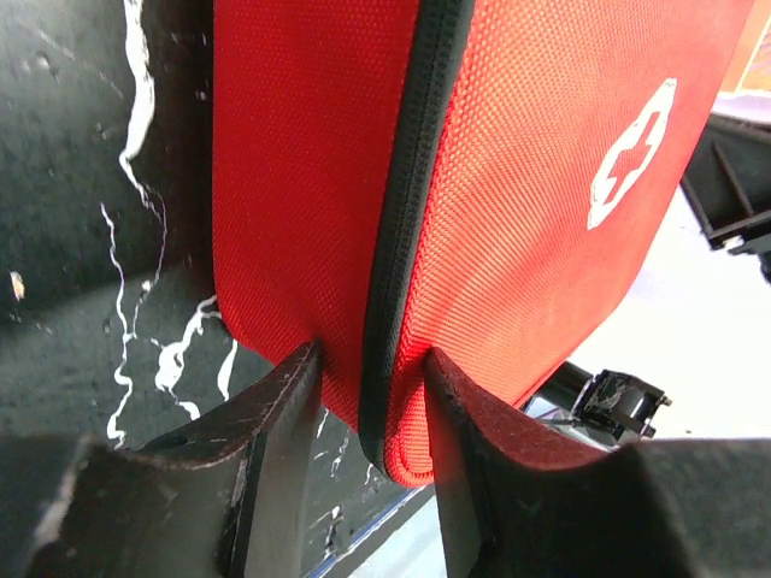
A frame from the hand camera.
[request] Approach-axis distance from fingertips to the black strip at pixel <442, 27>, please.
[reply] Roughly 1.2 centimeters
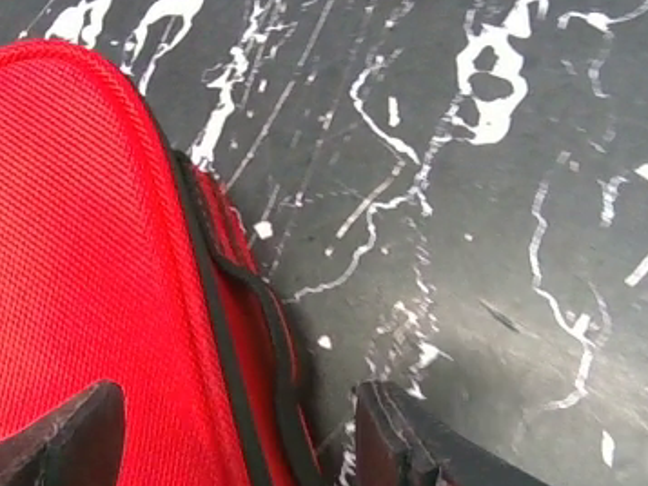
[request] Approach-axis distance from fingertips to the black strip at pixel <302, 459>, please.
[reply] Roughly 1.5 centimeters
